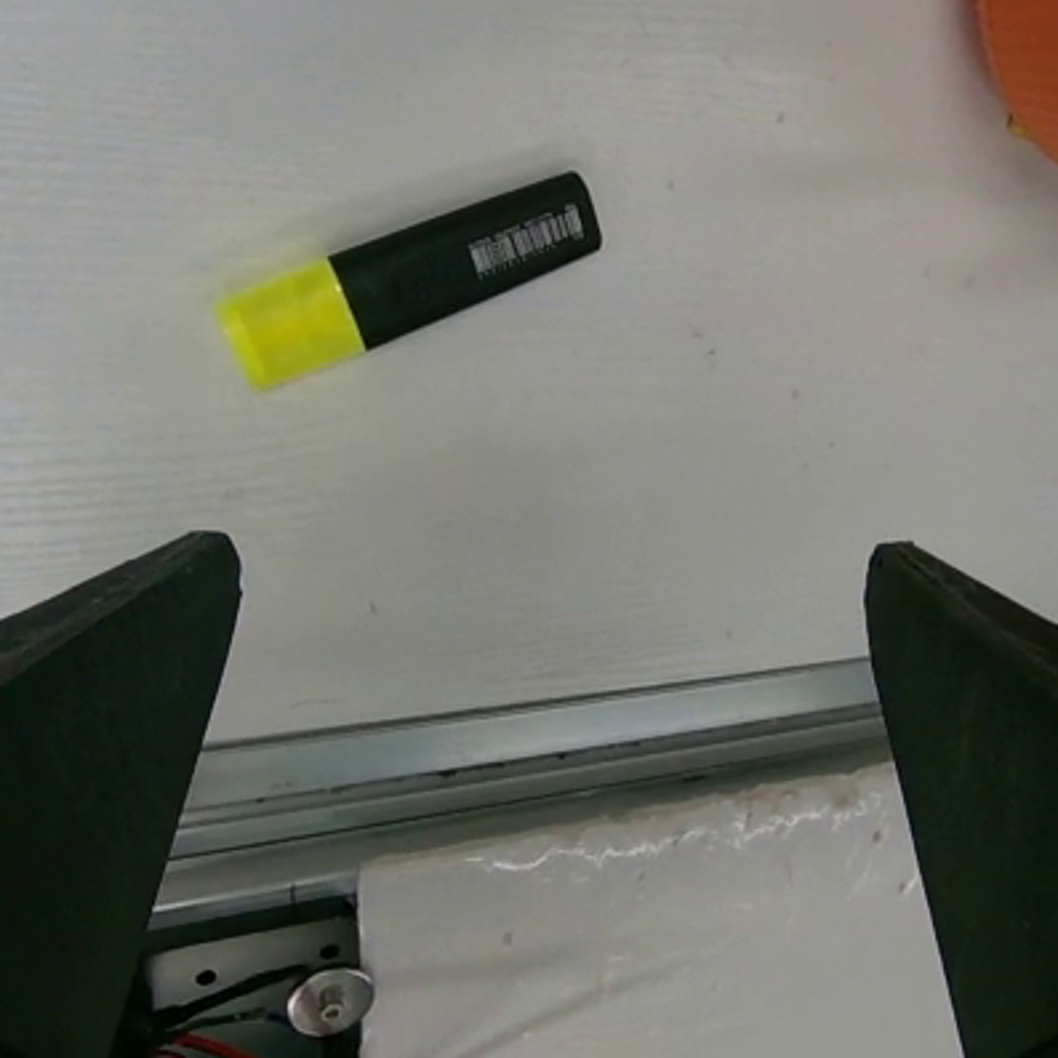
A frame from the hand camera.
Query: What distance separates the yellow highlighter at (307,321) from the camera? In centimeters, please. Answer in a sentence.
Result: The z-distance from the camera to the yellow highlighter at (307,321) is 27.0 centimeters.
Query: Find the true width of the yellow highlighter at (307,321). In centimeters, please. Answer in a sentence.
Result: A grasp on the yellow highlighter at (307,321) requires a jaw opening of about 2.5 centimeters.
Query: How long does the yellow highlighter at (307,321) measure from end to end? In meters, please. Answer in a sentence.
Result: In the real world, the longest dimension of the yellow highlighter at (307,321) is about 0.103 meters.
